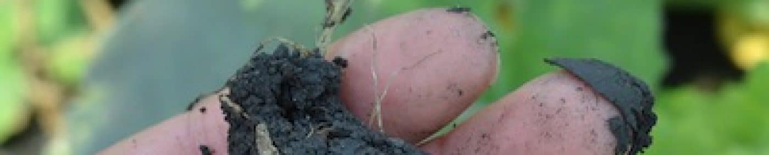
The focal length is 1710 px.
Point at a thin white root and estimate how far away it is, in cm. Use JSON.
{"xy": [376, 86], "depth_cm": 28.0}
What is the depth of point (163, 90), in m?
0.36
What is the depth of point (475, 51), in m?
0.28
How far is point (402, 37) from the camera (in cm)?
28.4
